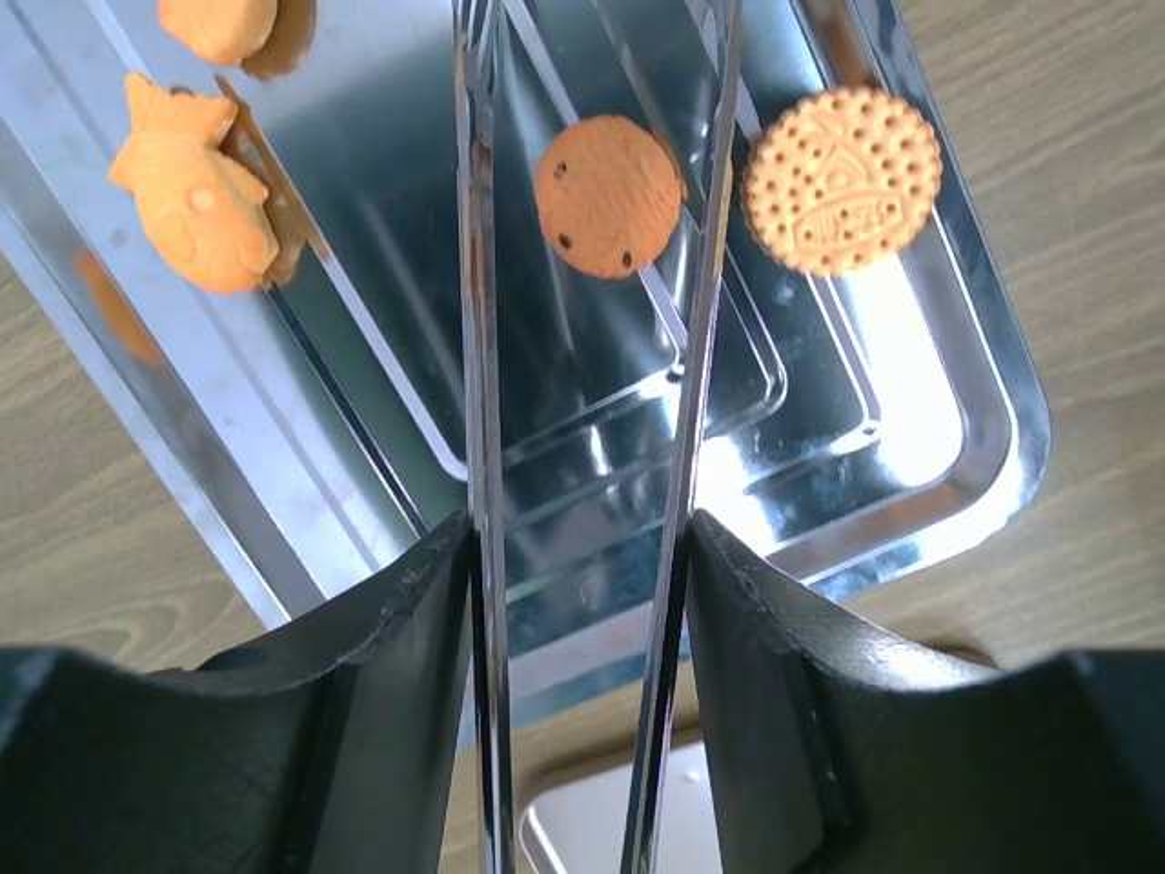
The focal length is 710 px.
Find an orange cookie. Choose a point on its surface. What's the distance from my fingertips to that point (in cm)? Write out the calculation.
Where the fingertips would meet: at (579, 527), depth ≈ 14.9 cm
Orange cookie: at (608, 190), depth ≈ 20.2 cm
Forward = object depth - fingertip depth = 20.2 - 14.9 = 5.3 cm
Right of the fingertips ≈ 0.8 cm
Down from the fingertips ≈ -8.9 cm
Straight-line distance = sqrt(forward^2 + right^2 + down^2) = sqrt(5.3^2 + 0.8^2 + (-8.9)^2) = 10.4 cm
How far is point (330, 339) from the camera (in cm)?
23.0
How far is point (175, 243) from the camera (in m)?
0.205
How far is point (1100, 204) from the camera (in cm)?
20.2
